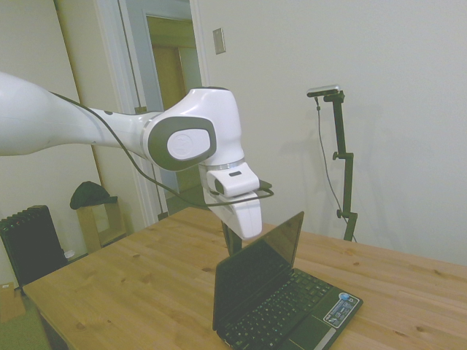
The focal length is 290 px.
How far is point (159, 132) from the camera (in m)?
0.422
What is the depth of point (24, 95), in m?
0.343
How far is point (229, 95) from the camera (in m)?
0.477
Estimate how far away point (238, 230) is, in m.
0.487
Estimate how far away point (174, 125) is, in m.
0.424
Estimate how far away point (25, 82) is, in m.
0.354
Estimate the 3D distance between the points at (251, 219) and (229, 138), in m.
0.139
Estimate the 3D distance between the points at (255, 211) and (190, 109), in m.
0.193
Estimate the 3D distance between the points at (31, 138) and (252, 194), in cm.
31.8
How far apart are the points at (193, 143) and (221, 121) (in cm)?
6.5
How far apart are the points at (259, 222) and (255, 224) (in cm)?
0.9
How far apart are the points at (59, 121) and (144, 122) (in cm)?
12.1
